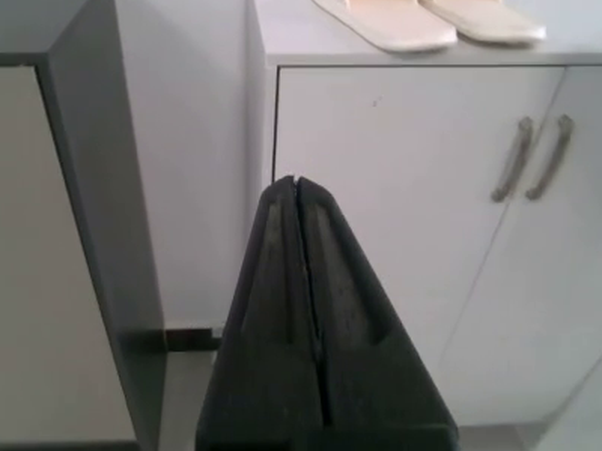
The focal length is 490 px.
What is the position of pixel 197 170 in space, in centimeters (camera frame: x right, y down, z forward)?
(-16.6, -8.8, 77.8)

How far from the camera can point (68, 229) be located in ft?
1.489

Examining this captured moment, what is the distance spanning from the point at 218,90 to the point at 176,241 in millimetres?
302

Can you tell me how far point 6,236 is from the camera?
444 mm

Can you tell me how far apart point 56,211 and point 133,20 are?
312 millimetres

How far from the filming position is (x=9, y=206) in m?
0.422

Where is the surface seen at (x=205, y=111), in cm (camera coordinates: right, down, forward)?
(-14.2, -16.8, 71.4)

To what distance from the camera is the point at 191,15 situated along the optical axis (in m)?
0.625

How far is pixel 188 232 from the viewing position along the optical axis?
86.1 centimetres

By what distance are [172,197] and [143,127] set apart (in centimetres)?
13.9

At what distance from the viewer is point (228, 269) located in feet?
3.066

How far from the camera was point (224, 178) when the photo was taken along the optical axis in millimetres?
794

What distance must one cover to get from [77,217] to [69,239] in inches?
1.07

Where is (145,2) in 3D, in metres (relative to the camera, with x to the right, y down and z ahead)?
(-0.199, -0.286, 0.606)

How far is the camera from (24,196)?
16.46 inches

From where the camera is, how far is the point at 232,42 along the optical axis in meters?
0.655
